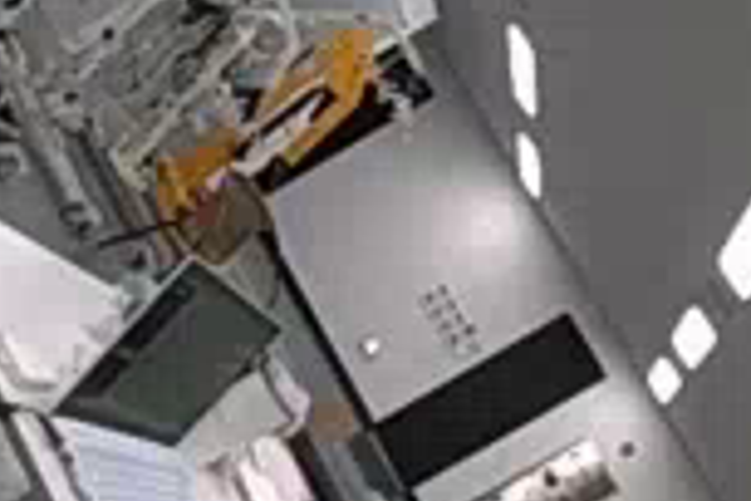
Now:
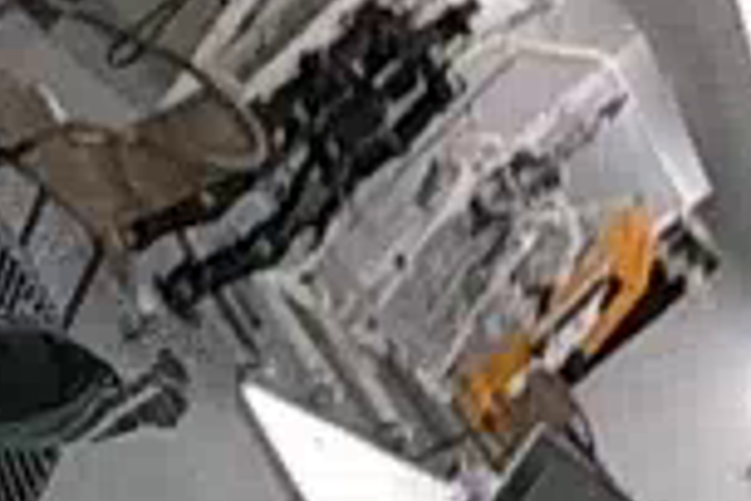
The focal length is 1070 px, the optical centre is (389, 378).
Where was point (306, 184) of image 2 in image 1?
out of view
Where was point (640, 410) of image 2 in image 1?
[331, 228]
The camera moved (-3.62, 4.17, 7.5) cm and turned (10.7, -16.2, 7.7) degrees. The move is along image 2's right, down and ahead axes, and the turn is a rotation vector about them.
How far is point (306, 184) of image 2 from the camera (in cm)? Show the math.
Same point in image 1: out of view, so can't triangulate
Estimated depth ~ 345.0 cm
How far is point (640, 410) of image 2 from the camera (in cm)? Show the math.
Same point in image 1: (331, 228)
Lens distortion: small
Corrected for the turn = (331, 228) rotated by (-10.7, 16.2, -7.7) degrees = (631, 417)
Disparity in x = 631 - 640 = -9 px, too small to triangulate
Estimated depth ~ 908.6 cm
